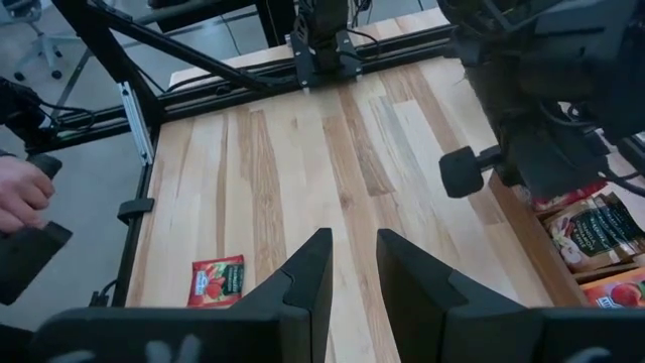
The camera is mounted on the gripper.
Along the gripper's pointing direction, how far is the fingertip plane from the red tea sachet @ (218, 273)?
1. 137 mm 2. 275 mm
2.

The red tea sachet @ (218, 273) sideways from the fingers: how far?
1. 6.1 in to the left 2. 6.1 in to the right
1.

